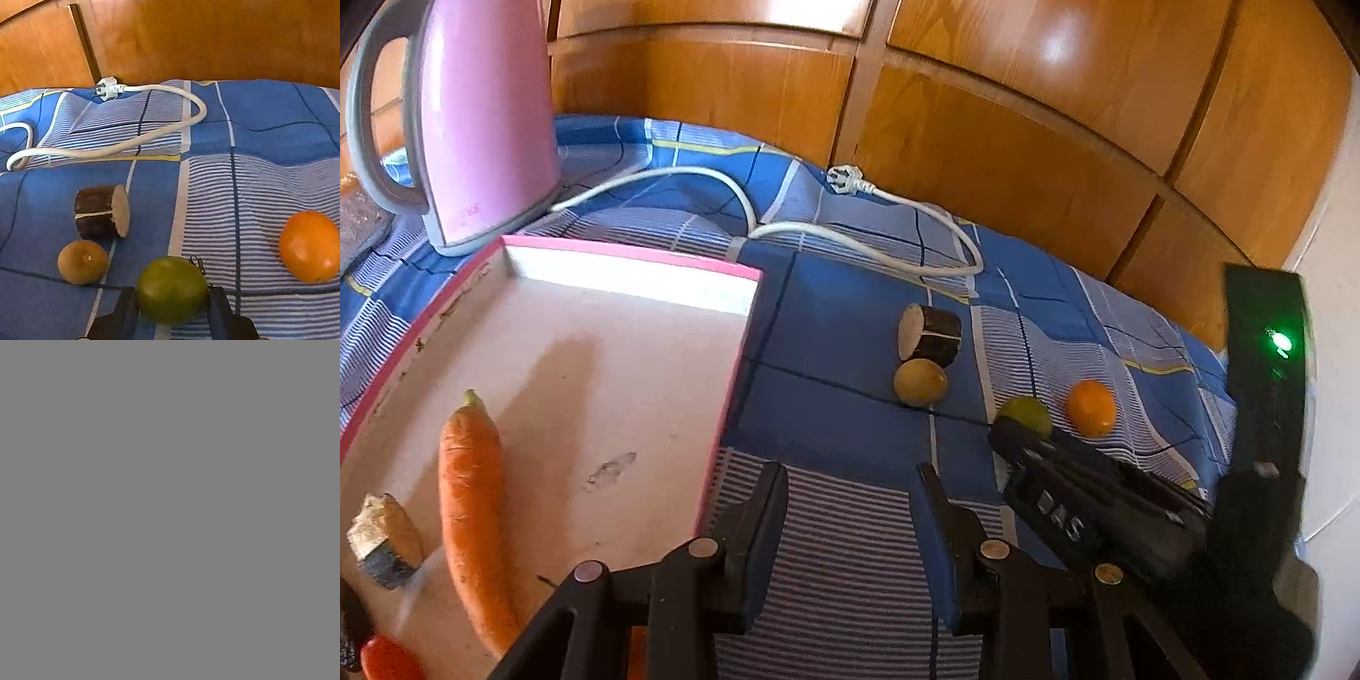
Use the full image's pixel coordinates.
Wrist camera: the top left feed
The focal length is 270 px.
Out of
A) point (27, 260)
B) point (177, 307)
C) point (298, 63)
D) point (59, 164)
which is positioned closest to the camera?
point (177, 307)

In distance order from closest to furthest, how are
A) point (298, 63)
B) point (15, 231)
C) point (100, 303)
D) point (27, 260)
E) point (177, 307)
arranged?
point (177, 307), point (100, 303), point (27, 260), point (15, 231), point (298, 63)

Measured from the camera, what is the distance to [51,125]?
30.1 centimetres

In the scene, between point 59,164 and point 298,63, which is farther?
point 298,63

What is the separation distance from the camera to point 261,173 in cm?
18.2

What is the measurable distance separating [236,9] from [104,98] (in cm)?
20.2

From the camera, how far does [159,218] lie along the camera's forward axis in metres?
0.169

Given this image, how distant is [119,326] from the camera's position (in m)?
0.080

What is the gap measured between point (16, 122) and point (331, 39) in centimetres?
43.4

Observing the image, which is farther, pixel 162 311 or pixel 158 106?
pixel 158 106

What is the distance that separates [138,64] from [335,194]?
11.08 inches

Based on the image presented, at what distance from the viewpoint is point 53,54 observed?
0.330 m

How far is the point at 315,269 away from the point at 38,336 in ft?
0.501

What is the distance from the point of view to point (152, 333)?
0.112 metres

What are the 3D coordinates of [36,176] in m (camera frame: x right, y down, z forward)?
(-0.114, 0.001, 0.208)

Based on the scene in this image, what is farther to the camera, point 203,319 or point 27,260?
point 27,260

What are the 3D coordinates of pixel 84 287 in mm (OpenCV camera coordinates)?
(-50, 66, 137)

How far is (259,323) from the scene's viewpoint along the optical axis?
107 mm

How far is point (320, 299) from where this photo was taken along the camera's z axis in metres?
0.109

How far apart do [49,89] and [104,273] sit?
1.008 ft

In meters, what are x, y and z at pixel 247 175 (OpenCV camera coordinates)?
(0.054, 0.002, 0.182)

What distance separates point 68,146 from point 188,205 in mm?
136

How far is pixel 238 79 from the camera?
33.2 cm
